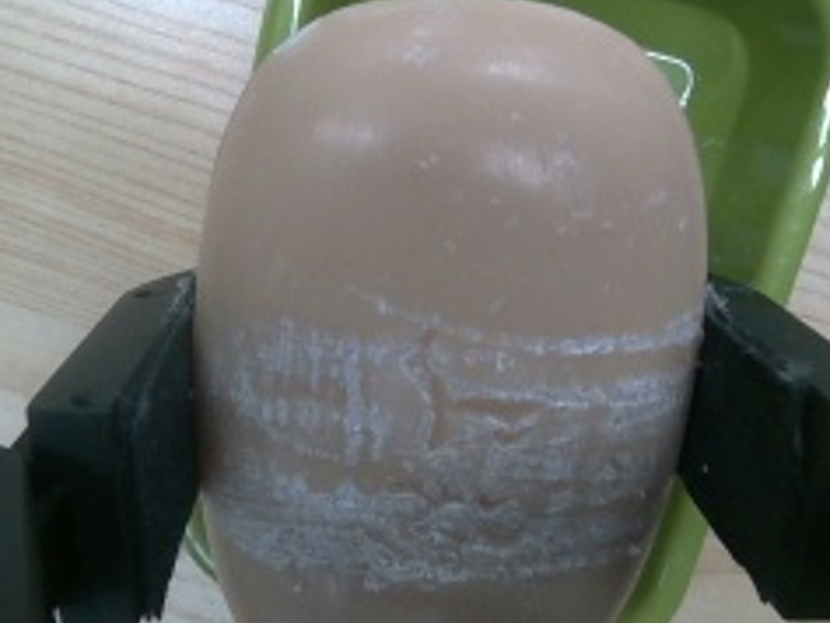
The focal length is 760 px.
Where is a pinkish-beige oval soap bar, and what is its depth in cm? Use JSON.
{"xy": [450, 274], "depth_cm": 6.6}
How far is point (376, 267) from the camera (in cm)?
6.6
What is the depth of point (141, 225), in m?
0.160
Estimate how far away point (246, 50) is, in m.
0.153
